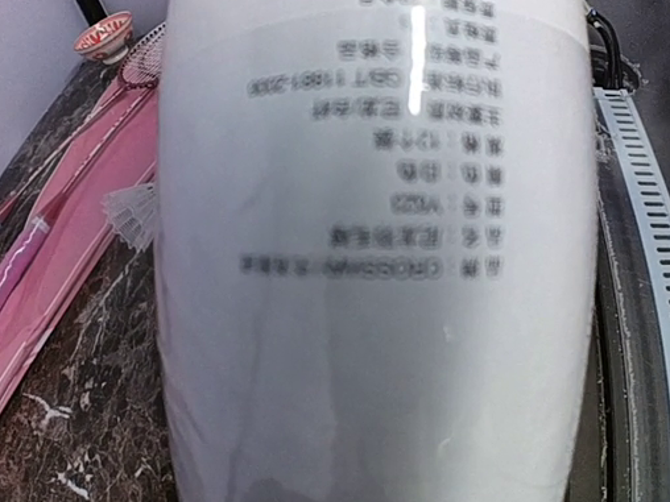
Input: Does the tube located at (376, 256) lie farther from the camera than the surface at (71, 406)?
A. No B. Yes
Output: A. No
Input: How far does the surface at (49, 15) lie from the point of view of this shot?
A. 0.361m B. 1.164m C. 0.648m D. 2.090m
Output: C. 0.648m
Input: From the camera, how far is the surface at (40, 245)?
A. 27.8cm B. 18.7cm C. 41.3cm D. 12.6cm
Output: C. 41.3cm
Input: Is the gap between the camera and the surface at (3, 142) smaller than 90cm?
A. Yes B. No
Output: A. Yes
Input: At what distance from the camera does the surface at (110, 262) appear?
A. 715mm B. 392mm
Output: B. 392mm
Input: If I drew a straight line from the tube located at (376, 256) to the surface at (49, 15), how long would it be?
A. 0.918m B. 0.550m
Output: A. 0.918m
